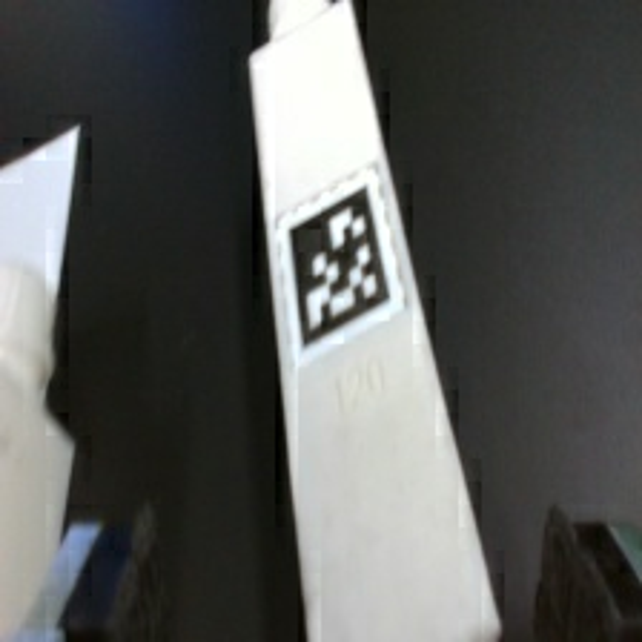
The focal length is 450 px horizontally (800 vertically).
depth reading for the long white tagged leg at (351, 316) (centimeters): 10
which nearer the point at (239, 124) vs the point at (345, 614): point at (345, 614)
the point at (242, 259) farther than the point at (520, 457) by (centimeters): 4
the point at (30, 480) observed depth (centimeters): 12
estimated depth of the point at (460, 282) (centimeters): 13
